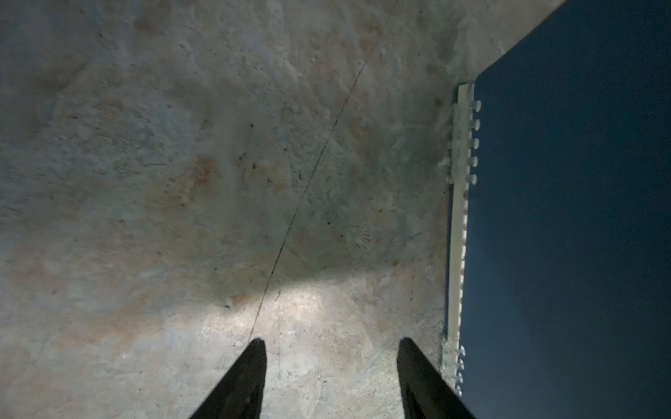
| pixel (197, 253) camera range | 11.6 centimeters |
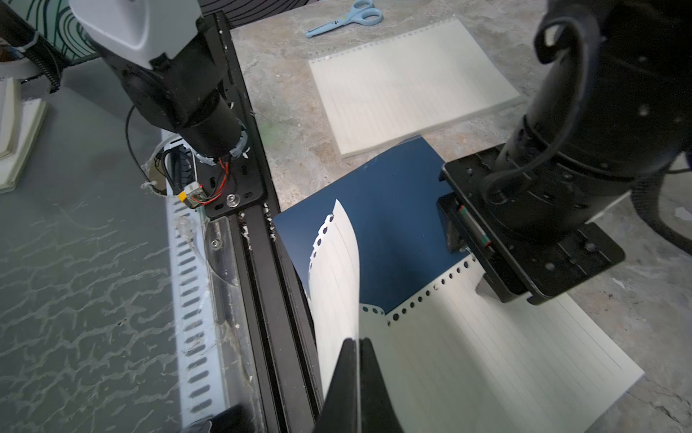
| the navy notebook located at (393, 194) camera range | 28.7 centimeters |
